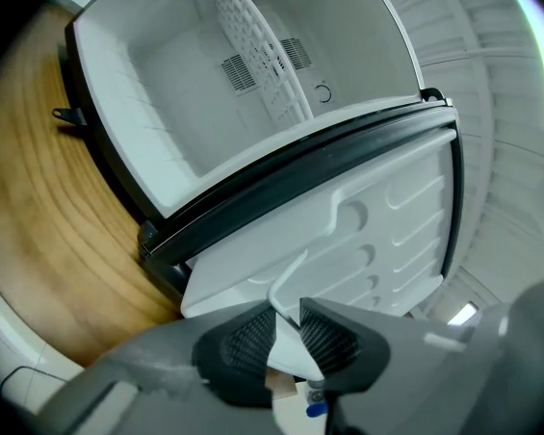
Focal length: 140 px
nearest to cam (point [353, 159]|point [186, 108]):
Point [353, 159].
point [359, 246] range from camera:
15 centimeters.
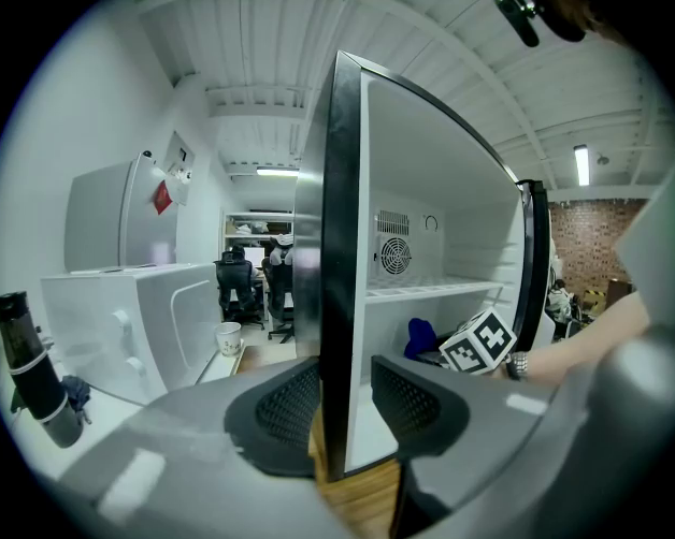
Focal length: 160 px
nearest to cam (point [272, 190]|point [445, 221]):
Point [445, 221].
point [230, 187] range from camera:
301 centimeters.
